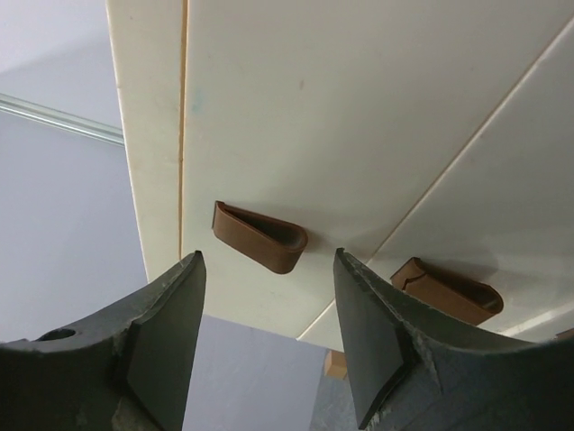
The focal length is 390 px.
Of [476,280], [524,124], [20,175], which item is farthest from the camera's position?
[20,175]

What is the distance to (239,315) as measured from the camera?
0.775ft

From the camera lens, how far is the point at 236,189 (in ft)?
0.447

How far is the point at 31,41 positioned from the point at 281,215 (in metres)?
0.758

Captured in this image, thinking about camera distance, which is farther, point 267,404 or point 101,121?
point 101,121

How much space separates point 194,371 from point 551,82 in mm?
800

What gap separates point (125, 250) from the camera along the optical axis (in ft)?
2.653

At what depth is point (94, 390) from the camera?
0.056 meters

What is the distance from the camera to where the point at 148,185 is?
14.4 centimetres

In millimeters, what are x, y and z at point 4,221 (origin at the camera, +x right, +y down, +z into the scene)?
(-588, 12, 784)

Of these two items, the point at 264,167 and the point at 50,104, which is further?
the point at 50,104

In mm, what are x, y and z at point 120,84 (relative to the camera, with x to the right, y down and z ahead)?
(-47, -37, 109)

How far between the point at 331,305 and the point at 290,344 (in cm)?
65.4

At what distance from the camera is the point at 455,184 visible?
0.377ft

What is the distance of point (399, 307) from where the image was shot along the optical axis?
92 mm

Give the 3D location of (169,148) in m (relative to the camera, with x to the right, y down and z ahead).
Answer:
(-0.038, -0.022, 0.125)

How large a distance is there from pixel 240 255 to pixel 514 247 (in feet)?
0.343

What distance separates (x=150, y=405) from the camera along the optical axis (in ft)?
0.268

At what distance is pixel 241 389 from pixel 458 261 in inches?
28.62

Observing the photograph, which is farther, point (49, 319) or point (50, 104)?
point (50, 104)

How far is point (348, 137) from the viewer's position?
0.109m

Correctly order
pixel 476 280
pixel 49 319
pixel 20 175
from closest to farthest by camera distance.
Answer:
pixel 476 280 → pixel 49 319 → pixel 20 175

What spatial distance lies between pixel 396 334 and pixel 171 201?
0.102 metres
